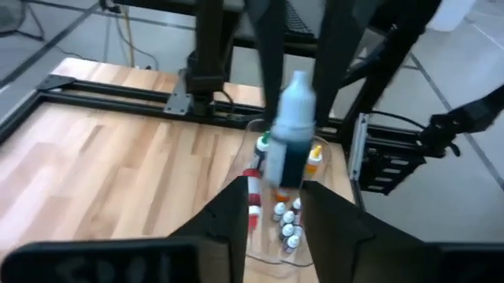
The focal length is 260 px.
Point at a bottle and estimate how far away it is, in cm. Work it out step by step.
Pixel: (293, 128)
Edge pixels: (280, 187), (305, 72)
Span in pixels = sqrt((305 - 280)**2 + (187 - 72)**2) = 118 px
Physical span ~ 4.6 cm
Distance from the camera = focal length * physical span / span in pixels = 260 * 4.6 / 118 = 10.1 cm
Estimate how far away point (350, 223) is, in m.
0.067
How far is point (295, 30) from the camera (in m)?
0.834
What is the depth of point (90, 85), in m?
0.636
